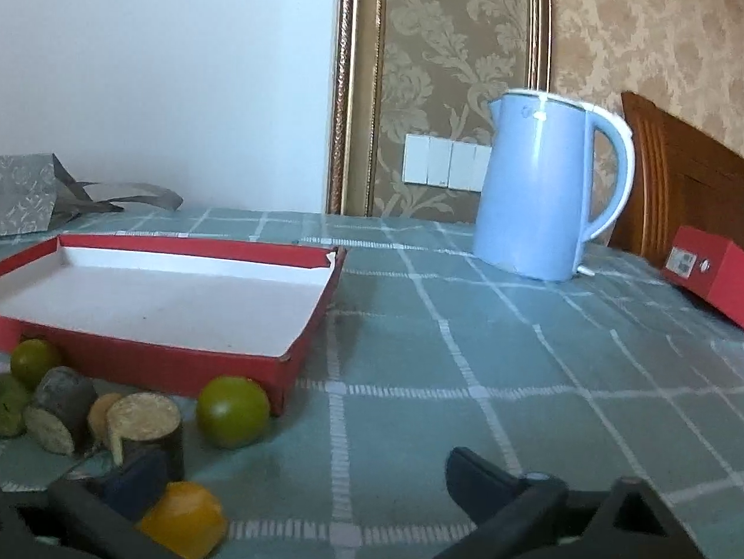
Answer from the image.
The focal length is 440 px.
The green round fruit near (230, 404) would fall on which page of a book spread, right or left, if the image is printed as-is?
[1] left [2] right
1
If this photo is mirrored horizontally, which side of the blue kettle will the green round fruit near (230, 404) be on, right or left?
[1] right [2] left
1
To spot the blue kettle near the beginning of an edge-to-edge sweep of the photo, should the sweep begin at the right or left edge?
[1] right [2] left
1
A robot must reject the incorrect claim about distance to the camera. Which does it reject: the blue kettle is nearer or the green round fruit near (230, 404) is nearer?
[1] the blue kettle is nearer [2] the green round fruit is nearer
1
